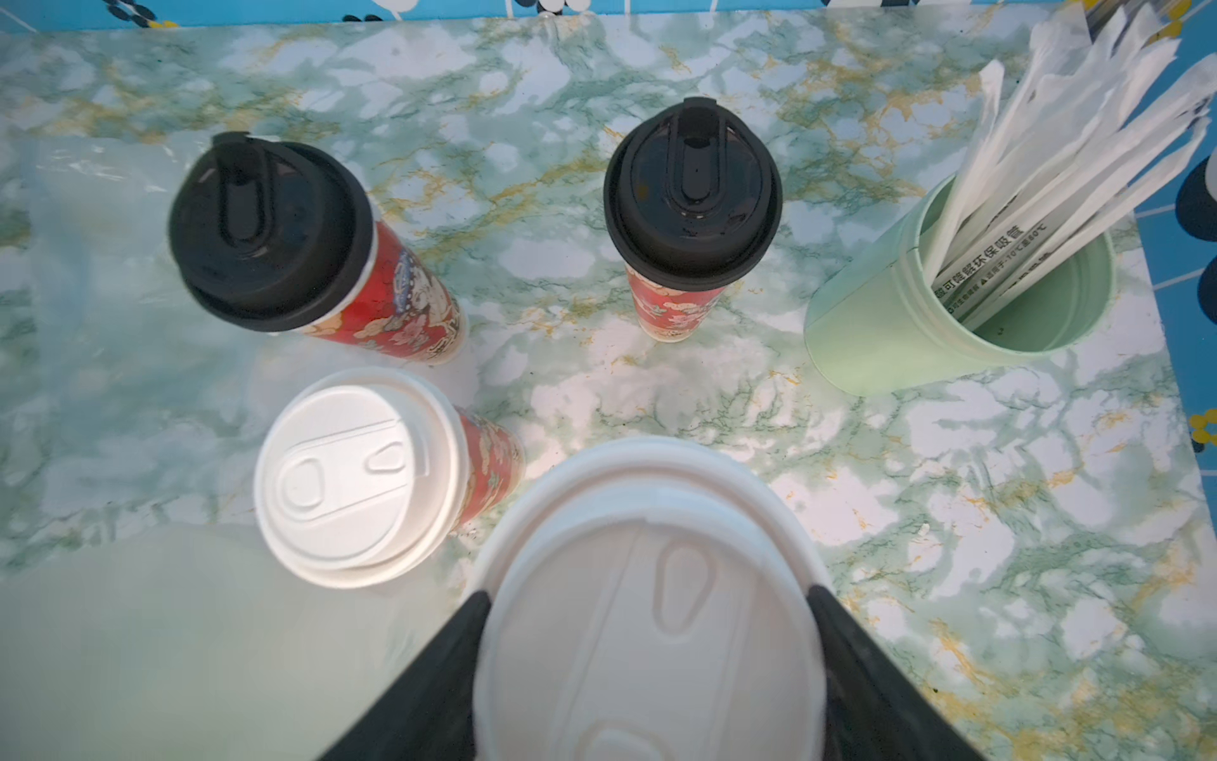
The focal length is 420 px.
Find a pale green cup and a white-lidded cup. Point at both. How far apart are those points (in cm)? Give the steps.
Pale green cup: at (885, 339), depth ≈ 27.4 cm
White-lidded cup: at (648, 569), depth ≈ 8.4 cm
Offset across the image ≈ 16.8 cm
Depth offset = 27.4 - 8.4 = 19.0 cm
Distance = sqrt(offset across the image^2 + depth offset^2) = sqrt(16.8^2 + 19.0^2) = 25.4 cm
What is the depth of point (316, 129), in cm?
40.4
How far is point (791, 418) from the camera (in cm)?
36.5
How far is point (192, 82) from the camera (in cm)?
40.9
